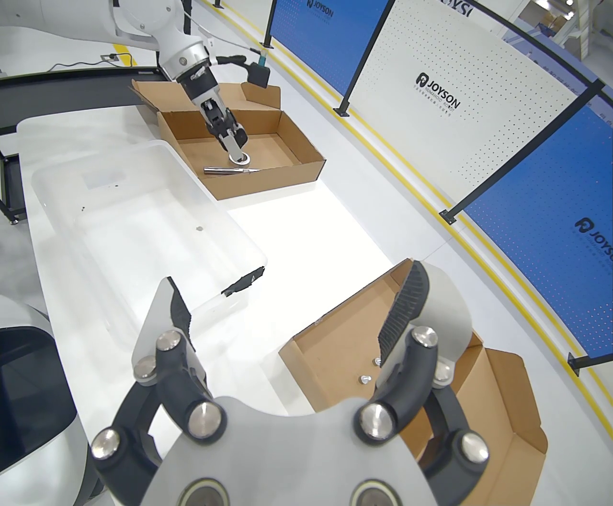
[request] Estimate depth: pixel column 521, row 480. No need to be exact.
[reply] 1 foot
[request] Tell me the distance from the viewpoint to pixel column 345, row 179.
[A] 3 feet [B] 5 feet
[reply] [B] 5 feet
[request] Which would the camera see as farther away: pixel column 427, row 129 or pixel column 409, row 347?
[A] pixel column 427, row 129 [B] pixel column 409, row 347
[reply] [A] pixel column 427, row 129
